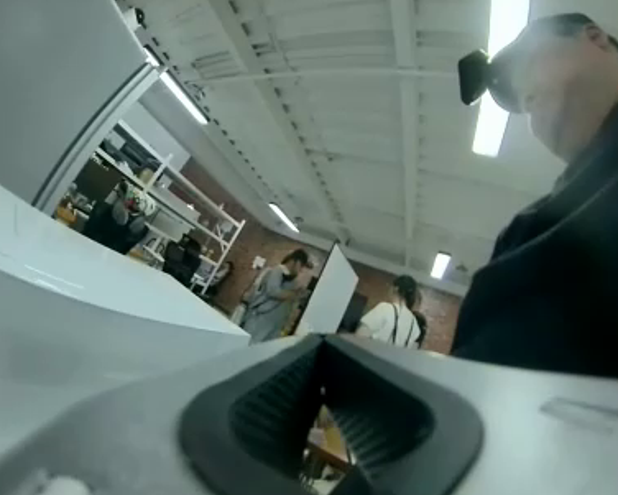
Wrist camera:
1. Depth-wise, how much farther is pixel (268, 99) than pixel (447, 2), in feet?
Something like 4.6 ft.
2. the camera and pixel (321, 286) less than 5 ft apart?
no
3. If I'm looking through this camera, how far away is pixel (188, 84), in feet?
Estimated at 9.0 ft.
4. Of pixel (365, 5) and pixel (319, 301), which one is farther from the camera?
Pixel (319, 301) is more distant.
